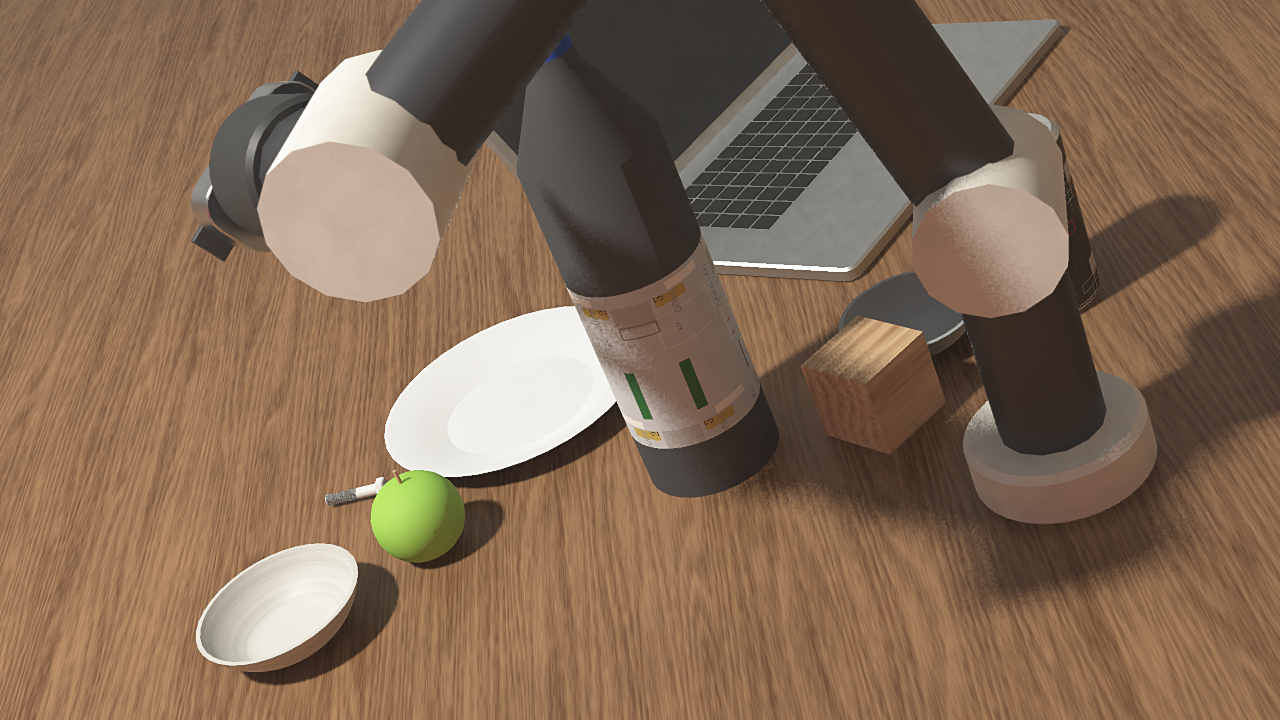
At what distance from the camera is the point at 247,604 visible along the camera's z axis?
126.3cm

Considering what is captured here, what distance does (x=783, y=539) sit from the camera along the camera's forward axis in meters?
1.147

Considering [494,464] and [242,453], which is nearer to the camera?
[494,464]

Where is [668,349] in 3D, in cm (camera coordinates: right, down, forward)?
(1.7, -0.6, 115.3)

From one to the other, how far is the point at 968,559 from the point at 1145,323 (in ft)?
0.732

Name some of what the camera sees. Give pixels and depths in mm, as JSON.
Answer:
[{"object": "cube", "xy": [874, 384], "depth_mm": 1156}, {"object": "bottle", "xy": [642, 279], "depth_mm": 1127}]

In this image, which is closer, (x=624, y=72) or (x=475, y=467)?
(x=475, y=467)

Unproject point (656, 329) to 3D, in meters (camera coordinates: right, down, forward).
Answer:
(0.010, -0.018, 1.145)

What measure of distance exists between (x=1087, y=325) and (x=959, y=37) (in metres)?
0.445

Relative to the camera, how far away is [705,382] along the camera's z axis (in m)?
1.170

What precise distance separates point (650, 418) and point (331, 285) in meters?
0.371

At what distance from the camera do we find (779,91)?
1626mm

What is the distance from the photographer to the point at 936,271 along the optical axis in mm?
996

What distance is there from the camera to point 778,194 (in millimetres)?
1476

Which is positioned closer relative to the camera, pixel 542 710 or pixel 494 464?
pixel 542 710

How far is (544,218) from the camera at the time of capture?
1123 millimetres

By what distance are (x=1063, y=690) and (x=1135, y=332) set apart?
304mm

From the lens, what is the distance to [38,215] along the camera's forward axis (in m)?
2.038
